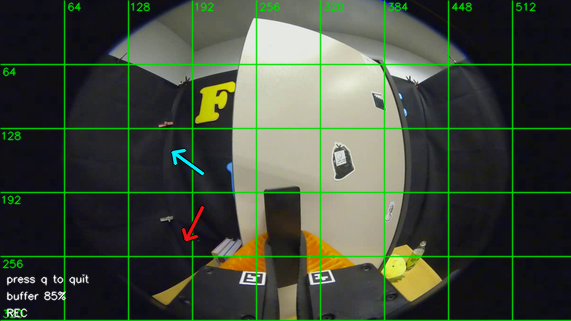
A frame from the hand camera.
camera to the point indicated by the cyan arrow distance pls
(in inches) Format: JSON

{"result_in": 31.6}

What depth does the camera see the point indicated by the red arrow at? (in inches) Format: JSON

{"result_in": 28.2}

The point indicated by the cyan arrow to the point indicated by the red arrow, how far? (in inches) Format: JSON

{"result_in": 25.4}

